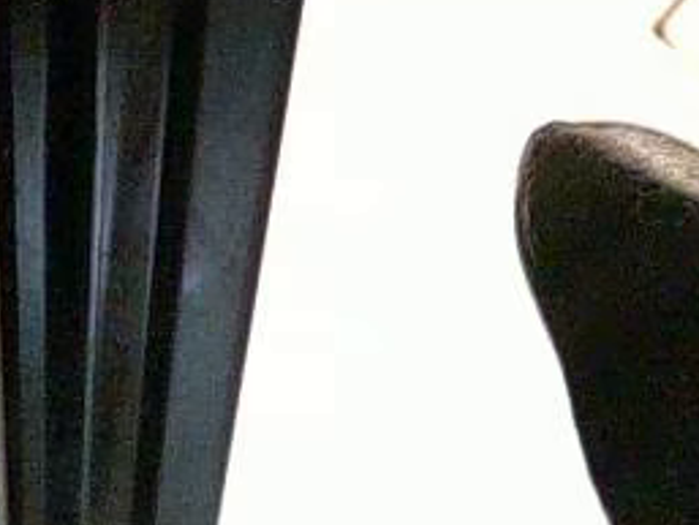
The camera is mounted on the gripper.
Estimate the extra distance from the camera to point (126, 235) compared with point (673, 352). (in inches) Just the number.
Answer:
2.3
Point (216, 344) from point (673, 352), distance? (in inches) Just the number.
Answer:
3.6
Given point (31, 398) and point (656, 379), return the one farther from the camera.
Answer:
point (31, 398)
point (607, 425) or point (216, 344) nearer to camera
Answer:
point (607, 425)
how far away is point (694, 455) from the camera in this shot
(in inches) Just the number.
Answer:
3.2
